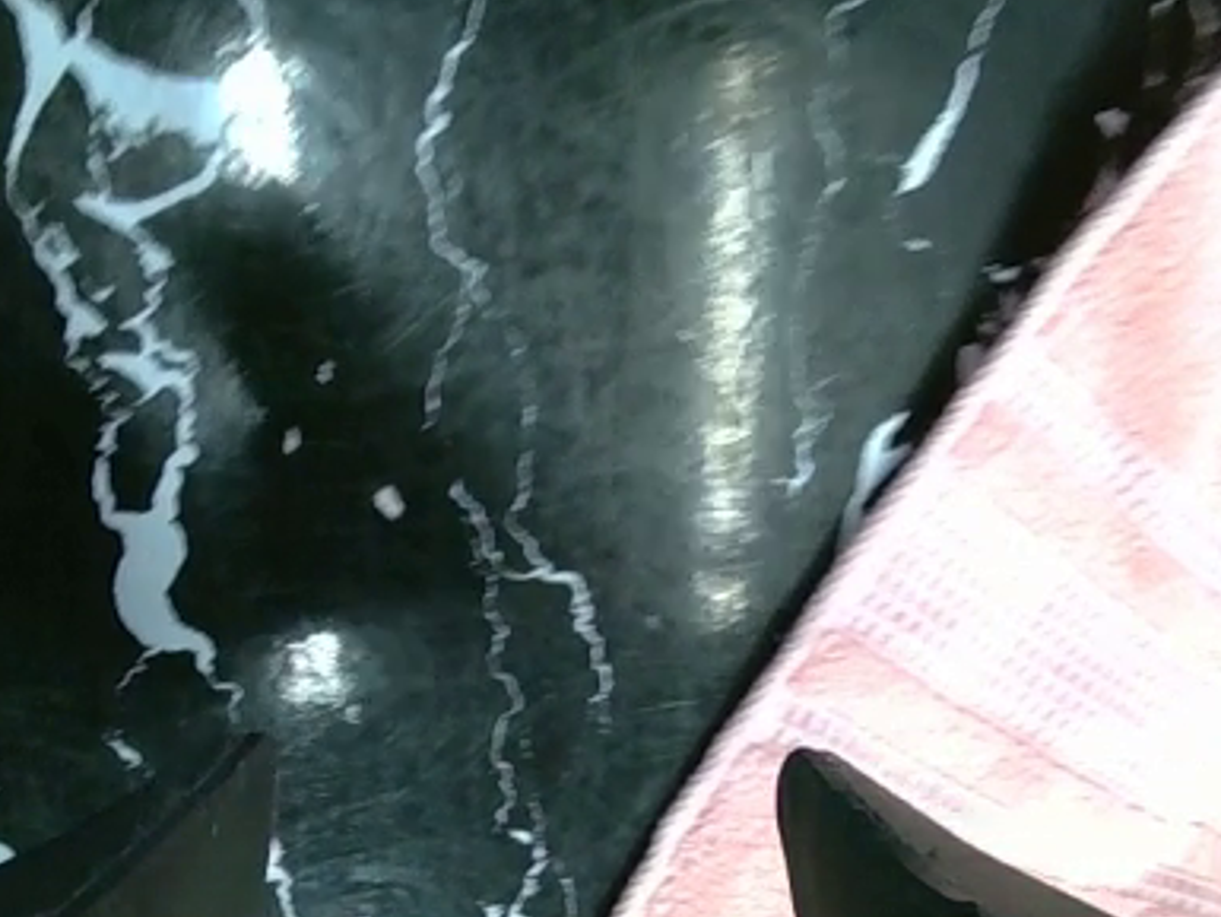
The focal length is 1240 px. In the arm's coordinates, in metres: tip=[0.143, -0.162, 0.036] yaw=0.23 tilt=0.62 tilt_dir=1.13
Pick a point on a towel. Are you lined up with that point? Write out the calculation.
Towel: pixel (1181, 626)
Where the gripper would land, going straight down: (444, 685)
Offset right in the picture ≈ 0.142 m
Offset up in the picture ≈ -0.012 m, ignoring height (the point only appears above the landing spot because of the viewpoint)
Picture right, in the arm's axes = (cos(yaw), sin(yaw)) = (cos(0.23), sin(0.23)) = (0.974, 0.228)
Picture up, in the arm's axes = (-sin(yaw), cos(yaw)) = (-0.228, 0.974)
Move = offset right * picture right + offset up * picture up = 0.142 * (0.974, 0.228) + (-0.012) * (-0.228, 0.974) = (0.141, 0.021) m
Goal = tip + move = (0.143, -0.162) + (0.141, 0.021) = (0.284, -0.141) m
Length of the move = sqrt(0.141^2 + 0.021^2) = 0.143 m
Lined up (within 0.02 m)? 0.143 >= 0.02, so no
